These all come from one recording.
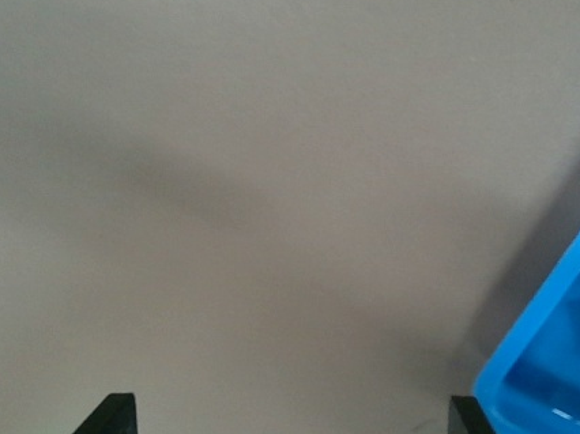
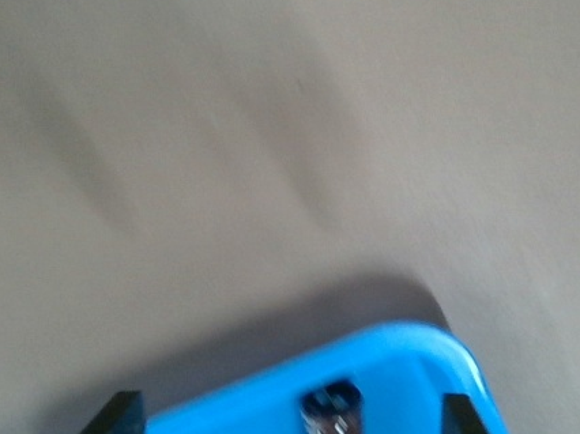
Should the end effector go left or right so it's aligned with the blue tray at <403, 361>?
right

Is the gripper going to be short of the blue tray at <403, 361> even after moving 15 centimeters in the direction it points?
no

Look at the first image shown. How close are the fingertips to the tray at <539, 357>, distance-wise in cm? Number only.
26.1

